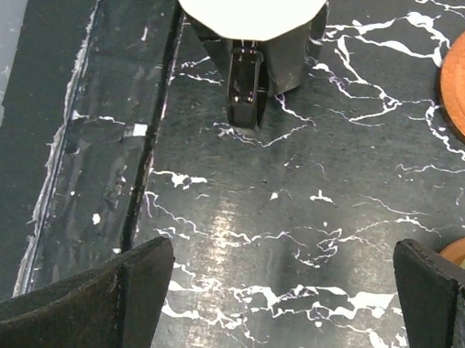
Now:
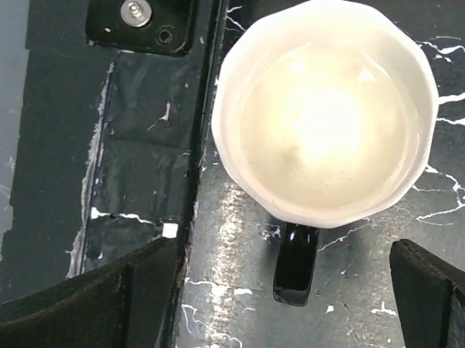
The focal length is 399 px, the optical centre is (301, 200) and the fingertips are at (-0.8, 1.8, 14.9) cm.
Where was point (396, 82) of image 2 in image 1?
out of view
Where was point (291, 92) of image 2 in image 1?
out of view
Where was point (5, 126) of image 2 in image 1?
[6, 42]
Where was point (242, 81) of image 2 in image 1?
out of view
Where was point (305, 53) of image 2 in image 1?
out of view
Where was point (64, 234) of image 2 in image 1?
[47, 130]
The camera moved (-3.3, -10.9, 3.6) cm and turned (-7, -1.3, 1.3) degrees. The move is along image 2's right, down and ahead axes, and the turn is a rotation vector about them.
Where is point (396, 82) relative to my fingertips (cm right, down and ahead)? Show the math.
Match in image 1: out of view, so can't triangulate
Depth by eye ≈ 14.9 cm
Right of the camera = (x − centre x) × depth ÷ focal length = (396 − 301) × 14.9 ÷ 399 = 3.5 cm
Down from the camera = (y − centre y) × depth ÷ focal length = (82 − 200) × 14.9 ÷ 399 = -4.4 cm
Offset = (right, down, depth) − fingertips = (3.5, -4.4, 14.9) − (-0.8, 1.8, 14.9) = (4.3, -6.2, 0.0) cm
Would closing now pinch that exact spot? no
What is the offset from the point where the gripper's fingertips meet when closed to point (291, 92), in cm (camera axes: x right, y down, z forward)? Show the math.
Match in image 1: out of view, so can't triangulate
Depth by eye ≈ 15.5 cm
Right of the camera = (x − centre x) × depth ÷ focal length = (291 − 301) × 15.5 ÷ 399 = -0.4 cm
Down from the camera = (y − centre y) × depth ÷ focal length = (92 − 200) × 15.5 ÷ 399 = -4.2 cm
Offset = (right, down, depth) − fingertips = (-0.4, -4.2, 15.5) − (-0.8, 1.8, 14.9) = (0.4, -6.0, 0.6) cm
Would closing now pinch that exact spot? no
